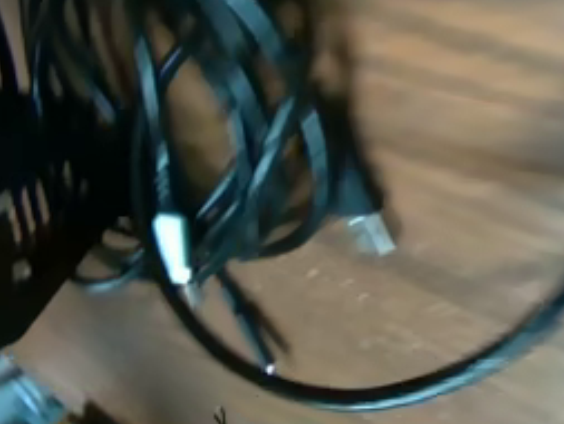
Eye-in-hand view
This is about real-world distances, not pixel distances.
The straight-line distance between pixel 435,384 and pixel 520,143 is 9.6 cm.
Pixel 139,344 is at a depth of 40.9 cm.
Looking through the camera, pixel 435,384 is about 21.3 cm away.
Weighing pixel 259,123 against pixel 150,237 for camera distance, the nearer is pixel 259,123.
The distance of pixel 3,7 from pixel 139,344 is about 19.1 cm.
The image puts pixel 27,7 at a depth of 25.1 cm.
